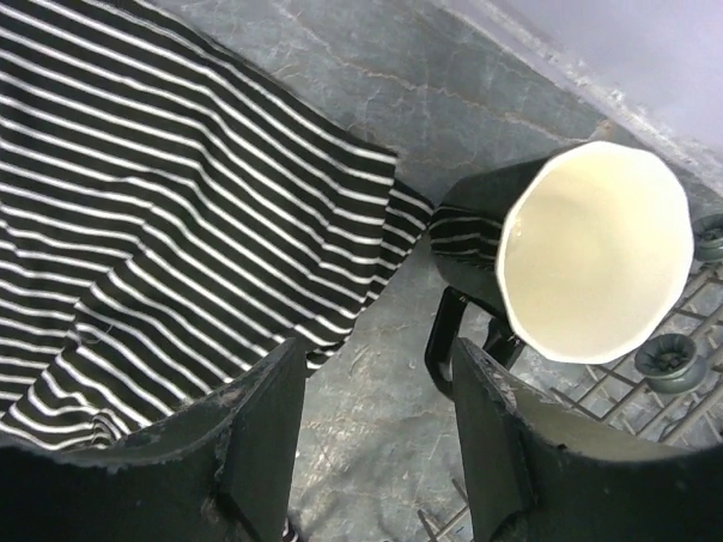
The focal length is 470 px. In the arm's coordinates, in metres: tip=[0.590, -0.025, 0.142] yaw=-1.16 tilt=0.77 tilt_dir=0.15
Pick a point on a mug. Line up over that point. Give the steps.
Mug: pixel (581, 251)
Where the gripper would land: (338, 304)
Gap right in the image ~ 0.113 m
Gap up in the image ~ 0.025 m
Image right, in the arm's axes = (cos(yaw), sin(yaw)) = (cos(-1.16), sin(-1.16)) = (0.399, -0.917)
Image up, in the arm's axes = (-sin(yaw), cos(yaw)) = (0.917, 0.399)
Move = gap right * image right + gap up * image up = 0.113 * (0.399, -0.917) + 0.025 * (0.917, 0.399) = (0.068, -0.094) m
New position = tip + move = (0.590, -0.025) + (0.068, -0.094) = (0.658, -0.119) m
Distance to move = sqrt(0.068**2 + (-0.094)**2) = 0.116 m
Lined up before the move (within 0.02 m)? 0.116 >= 0.02, so no
